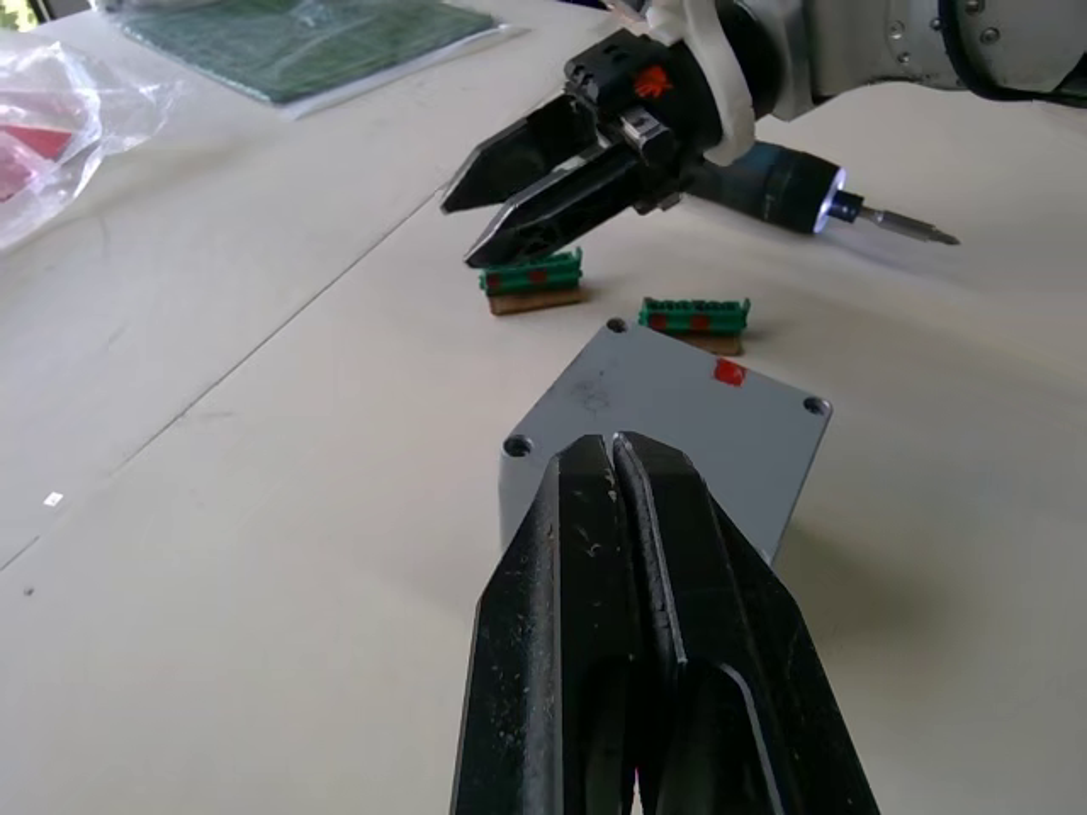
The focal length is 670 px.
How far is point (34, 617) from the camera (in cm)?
20.1
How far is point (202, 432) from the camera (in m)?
0.253
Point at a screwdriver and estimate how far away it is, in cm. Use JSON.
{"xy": [787, 187], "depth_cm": 35.2}
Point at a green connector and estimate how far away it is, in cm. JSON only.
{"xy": [552, 272], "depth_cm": 30.7}
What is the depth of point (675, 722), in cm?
5.8
